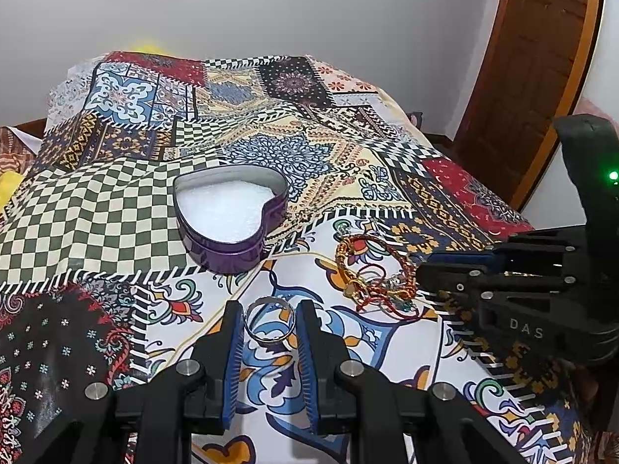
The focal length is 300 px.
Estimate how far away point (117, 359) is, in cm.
16.1
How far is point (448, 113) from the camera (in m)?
1.847
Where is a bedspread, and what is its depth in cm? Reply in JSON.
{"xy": [82, 221], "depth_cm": 24.0}
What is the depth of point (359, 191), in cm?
26.9
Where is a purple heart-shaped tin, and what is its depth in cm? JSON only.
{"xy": [221, 257], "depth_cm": 21.8}
